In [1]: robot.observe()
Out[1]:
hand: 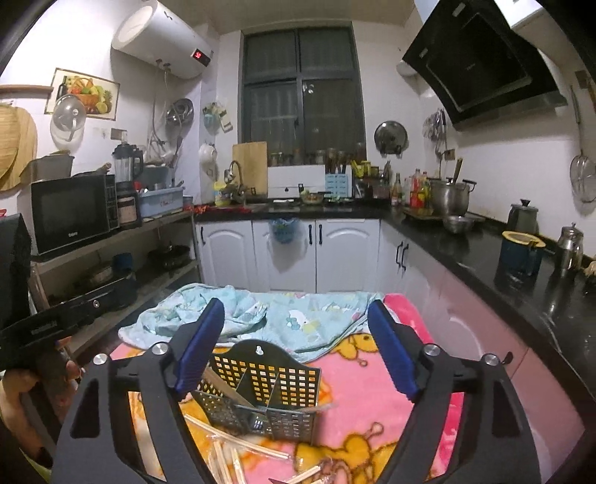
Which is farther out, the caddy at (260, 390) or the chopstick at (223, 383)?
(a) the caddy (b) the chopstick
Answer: (a) the caddy
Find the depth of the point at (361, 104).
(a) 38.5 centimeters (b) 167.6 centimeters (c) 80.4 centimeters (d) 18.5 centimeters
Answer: (b) 167.6 centimeters
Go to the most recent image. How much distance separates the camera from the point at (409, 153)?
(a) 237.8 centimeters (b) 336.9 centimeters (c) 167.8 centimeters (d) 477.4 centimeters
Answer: (c) 167.8 centimeters
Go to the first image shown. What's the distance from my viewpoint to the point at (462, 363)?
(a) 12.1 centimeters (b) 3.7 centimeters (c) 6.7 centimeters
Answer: (c) 6.7 centimeters
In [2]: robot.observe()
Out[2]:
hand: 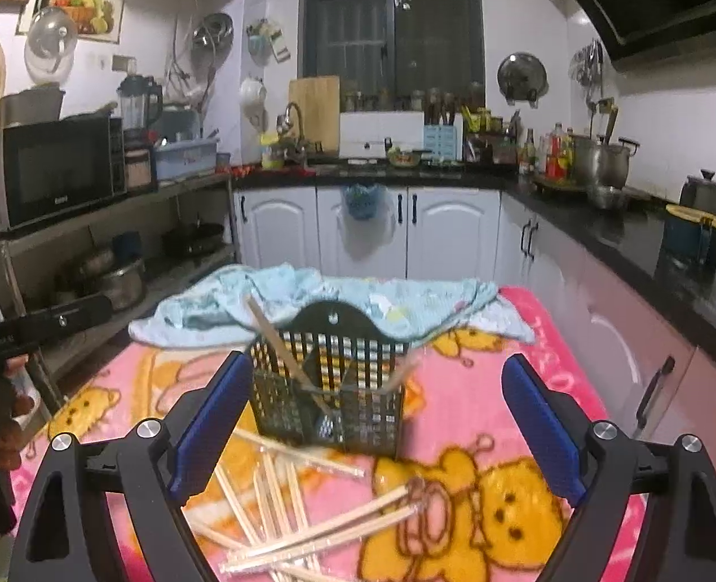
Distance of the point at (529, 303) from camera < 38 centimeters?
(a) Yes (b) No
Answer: (b) No
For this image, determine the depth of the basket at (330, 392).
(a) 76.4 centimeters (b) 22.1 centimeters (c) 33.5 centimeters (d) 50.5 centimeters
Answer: (c) 33.5 centimeters
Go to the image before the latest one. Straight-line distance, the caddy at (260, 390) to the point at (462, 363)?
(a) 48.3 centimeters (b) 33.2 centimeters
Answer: (b) 33.2 centimeters
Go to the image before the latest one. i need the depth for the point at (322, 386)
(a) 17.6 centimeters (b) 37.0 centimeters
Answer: (b) 37.0 centimeters
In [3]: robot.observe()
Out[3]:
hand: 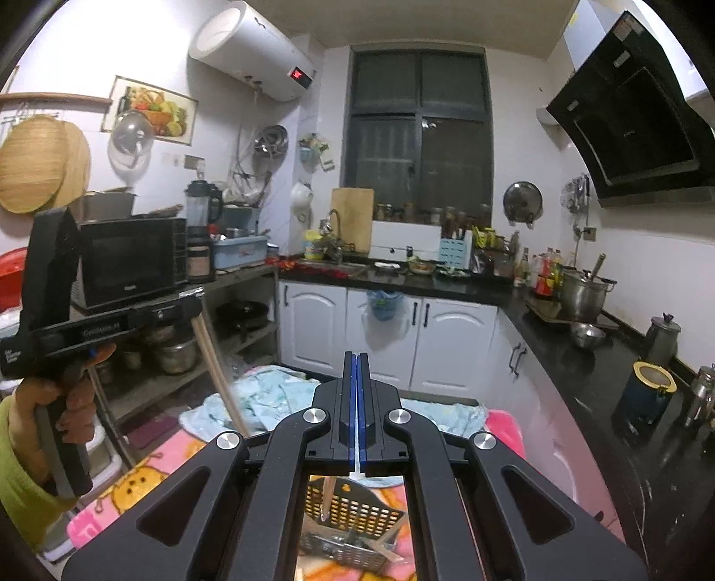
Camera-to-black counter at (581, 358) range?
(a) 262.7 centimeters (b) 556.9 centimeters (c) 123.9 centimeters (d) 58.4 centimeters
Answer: (d) 58.4 centimeters
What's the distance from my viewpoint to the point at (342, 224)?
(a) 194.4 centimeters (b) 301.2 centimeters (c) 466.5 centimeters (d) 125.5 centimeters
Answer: (a) 194.4 centimeters
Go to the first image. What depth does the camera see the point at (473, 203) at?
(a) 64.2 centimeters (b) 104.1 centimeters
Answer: (b) 104.1 centimeters
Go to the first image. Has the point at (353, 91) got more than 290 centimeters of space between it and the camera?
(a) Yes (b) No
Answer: (b) No
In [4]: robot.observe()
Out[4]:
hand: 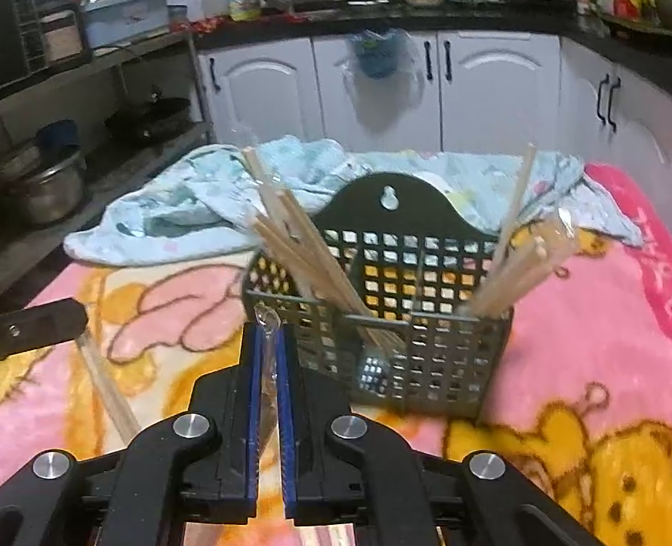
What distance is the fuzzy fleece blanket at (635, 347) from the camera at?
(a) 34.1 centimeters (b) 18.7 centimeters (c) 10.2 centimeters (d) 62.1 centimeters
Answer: (a) 34.1 centimeters
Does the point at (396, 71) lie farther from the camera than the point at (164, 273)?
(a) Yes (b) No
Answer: (a) Yes
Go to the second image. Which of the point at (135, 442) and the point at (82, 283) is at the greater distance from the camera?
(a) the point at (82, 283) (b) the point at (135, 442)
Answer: (a) the point at (82, 283)
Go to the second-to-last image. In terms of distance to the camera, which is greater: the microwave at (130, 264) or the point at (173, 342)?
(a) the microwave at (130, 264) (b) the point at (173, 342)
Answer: (b) the point at (173, 342)
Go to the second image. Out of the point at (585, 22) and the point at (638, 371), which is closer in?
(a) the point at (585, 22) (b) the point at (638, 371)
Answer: (b) the point at (638, 371)
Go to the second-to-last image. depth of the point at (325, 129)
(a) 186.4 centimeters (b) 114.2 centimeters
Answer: (a) 186.4 centimeters
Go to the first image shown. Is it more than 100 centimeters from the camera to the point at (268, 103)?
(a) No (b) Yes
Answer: (b) Yes
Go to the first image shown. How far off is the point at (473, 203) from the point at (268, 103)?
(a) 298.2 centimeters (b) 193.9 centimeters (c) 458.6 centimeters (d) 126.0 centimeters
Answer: (b) 193.9 centimeters
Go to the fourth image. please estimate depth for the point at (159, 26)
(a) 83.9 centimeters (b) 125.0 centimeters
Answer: (b) 125.0 centimeters
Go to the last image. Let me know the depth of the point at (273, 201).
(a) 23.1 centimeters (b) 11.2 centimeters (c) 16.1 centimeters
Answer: (a) 23.1 centimeters
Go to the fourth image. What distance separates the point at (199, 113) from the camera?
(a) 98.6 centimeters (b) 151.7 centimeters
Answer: (b) 151.7 centimeters
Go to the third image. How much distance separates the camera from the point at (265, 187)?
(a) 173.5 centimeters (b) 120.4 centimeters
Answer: (a) 173.5 centimeters
